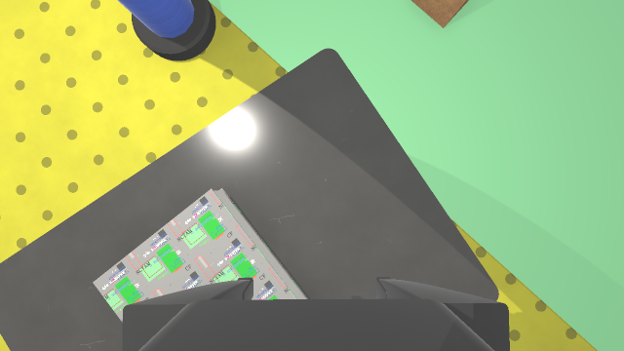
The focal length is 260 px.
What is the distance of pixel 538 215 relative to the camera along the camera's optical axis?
118.8cm

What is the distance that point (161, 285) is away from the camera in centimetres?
27.1

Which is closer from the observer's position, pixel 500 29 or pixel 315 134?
pixel 315 134

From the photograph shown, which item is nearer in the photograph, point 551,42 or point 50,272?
point 50,272

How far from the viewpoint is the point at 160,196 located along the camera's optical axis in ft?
1.004

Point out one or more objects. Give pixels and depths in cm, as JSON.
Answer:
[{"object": "book", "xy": [198, 257], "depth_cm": 27.1}]

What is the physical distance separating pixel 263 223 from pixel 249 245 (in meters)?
0.037

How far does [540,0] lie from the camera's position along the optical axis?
1.216 meters

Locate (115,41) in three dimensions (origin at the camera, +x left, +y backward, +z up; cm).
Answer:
(23.6, -31.3, 16.1)

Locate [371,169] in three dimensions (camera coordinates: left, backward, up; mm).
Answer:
(-69, -302, 7)

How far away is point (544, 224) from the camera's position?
3.891 ft

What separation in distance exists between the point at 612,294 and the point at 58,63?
1.982 metres

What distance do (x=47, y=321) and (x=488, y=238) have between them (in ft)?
4.690

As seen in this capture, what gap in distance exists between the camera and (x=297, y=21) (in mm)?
1236

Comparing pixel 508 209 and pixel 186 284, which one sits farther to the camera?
pixel 508 209

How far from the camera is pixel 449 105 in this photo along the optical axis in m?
1.210

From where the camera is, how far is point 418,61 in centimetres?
121.9

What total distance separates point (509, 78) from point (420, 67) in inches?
16.18
